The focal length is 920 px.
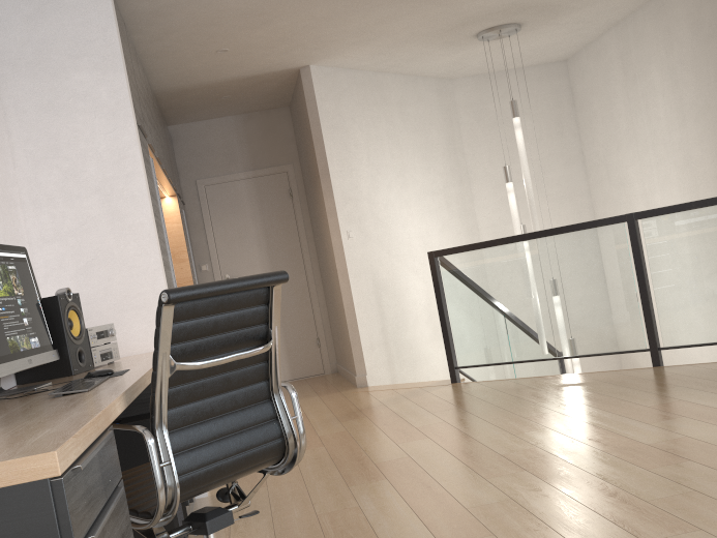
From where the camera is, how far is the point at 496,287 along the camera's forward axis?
21.6 feet

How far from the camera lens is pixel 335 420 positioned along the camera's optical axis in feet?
20.0

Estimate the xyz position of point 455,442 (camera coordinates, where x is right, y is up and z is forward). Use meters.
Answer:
(0.50, -0.89, 4.69)

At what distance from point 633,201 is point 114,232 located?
561cm

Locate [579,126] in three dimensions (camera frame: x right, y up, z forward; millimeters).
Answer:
(2265, 1454, 9518)

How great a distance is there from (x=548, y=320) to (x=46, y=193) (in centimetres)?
352

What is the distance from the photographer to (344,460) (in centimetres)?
472

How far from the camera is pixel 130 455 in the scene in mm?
3588

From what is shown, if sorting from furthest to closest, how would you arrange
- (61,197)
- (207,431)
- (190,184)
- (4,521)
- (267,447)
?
(190,184) → (61,197) → (267,447) → (207,431) → (4,521)

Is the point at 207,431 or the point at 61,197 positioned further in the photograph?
the point at 61,197

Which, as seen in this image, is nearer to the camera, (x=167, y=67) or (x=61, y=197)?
(x=61, y=197)

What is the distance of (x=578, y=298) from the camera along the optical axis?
6.23 m

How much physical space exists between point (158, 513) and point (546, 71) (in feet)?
26.5

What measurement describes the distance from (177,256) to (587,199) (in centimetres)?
433

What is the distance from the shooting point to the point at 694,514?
9.54 feet

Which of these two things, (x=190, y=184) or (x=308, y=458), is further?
(x=190, y=184)

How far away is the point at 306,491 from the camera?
417cm

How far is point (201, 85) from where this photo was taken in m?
7.58

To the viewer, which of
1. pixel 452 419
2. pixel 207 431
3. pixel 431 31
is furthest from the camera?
pixel 431 31

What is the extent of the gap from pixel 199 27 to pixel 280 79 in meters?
1.97

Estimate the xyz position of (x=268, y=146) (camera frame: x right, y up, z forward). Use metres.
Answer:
(-0.90, 1.22, 9.13)

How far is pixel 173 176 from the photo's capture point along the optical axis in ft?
25.4

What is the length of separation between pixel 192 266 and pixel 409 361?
2.13 m
